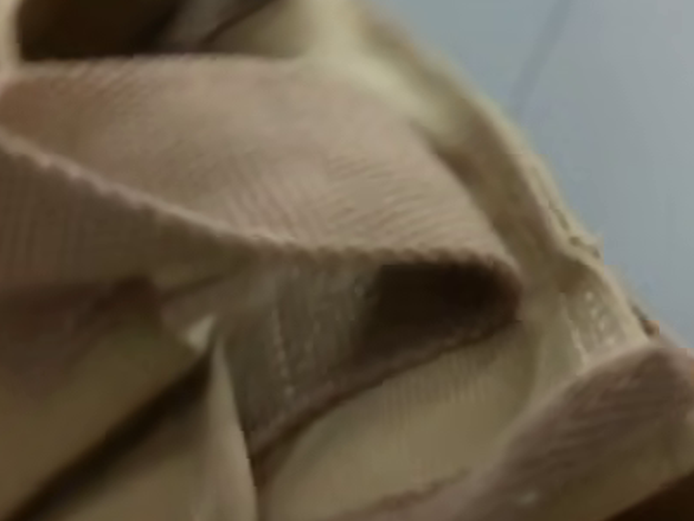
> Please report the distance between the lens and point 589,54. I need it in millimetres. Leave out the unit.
726
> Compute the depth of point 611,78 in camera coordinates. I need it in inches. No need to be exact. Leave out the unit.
28
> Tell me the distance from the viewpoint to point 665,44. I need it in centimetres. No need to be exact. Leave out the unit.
69
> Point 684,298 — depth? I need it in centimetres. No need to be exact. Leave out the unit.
63
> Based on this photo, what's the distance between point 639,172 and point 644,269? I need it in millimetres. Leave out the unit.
66
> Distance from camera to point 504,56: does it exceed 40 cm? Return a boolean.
True
